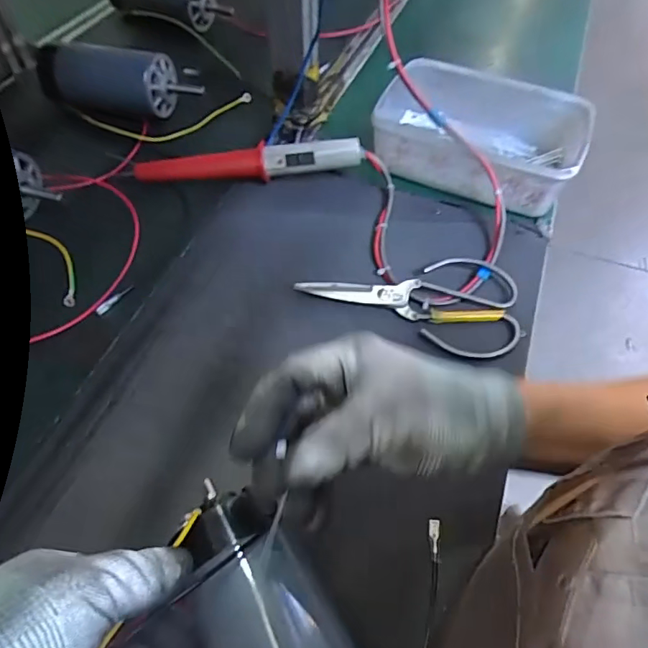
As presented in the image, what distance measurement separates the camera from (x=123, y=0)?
32.50 inches

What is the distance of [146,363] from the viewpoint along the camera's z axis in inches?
16.94

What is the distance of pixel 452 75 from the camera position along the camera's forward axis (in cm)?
60.1

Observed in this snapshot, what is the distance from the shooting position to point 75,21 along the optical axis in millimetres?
908

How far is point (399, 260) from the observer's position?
1.635 feet

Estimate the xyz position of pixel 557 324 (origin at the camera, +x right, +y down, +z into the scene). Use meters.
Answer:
(0.623, 0.001, 1.322)

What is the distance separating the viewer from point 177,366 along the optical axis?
42.9 cm

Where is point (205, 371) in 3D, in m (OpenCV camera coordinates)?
(-0.102, 0.041, 0.426)

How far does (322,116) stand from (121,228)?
0.979 ft

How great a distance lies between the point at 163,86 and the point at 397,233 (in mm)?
370

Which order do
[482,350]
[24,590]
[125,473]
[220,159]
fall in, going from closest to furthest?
[24,590] < [125,473] < [482,350] < [220,159]

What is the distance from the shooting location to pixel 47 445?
386 mm

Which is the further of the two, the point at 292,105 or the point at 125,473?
the point at 292,105

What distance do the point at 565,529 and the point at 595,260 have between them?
1.549m

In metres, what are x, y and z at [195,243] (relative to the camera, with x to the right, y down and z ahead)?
(-0.136, -0.085, 0.525)

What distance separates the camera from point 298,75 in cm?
55.7

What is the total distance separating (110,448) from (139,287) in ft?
0.534

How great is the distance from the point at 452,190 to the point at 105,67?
47.5 centimetres

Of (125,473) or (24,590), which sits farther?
(125,473)

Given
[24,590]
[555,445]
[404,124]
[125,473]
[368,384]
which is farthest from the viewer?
[404,124]

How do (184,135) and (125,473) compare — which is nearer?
(125,473)

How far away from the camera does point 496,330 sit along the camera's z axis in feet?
1.482

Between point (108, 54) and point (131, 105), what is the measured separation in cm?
6.8
